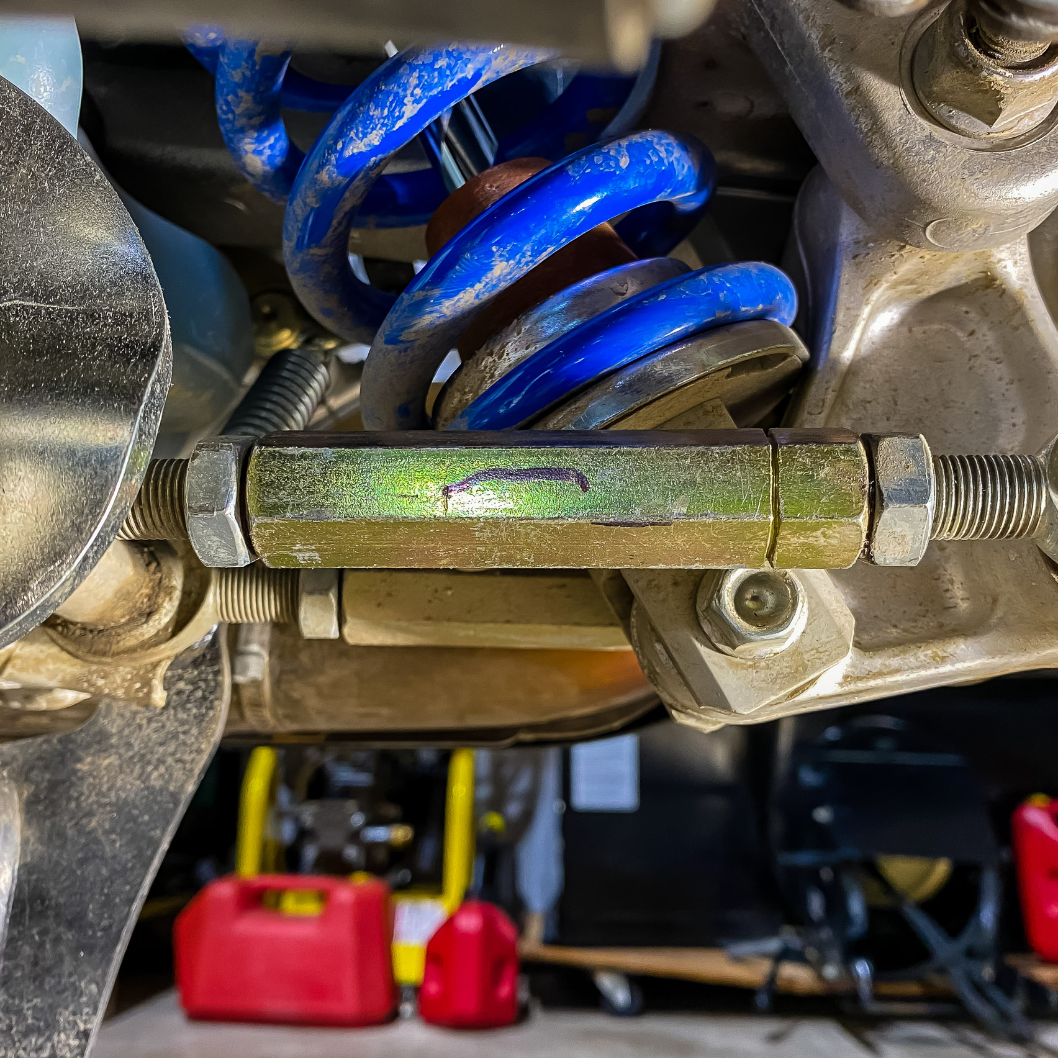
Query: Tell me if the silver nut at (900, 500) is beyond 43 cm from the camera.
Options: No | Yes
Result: No
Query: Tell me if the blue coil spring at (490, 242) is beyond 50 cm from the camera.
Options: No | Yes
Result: No
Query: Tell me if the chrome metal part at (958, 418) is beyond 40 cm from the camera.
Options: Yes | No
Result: No
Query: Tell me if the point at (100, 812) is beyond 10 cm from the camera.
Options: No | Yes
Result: Yes
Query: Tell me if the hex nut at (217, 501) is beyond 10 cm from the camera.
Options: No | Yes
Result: Yes
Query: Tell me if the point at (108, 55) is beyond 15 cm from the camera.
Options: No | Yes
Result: Yes
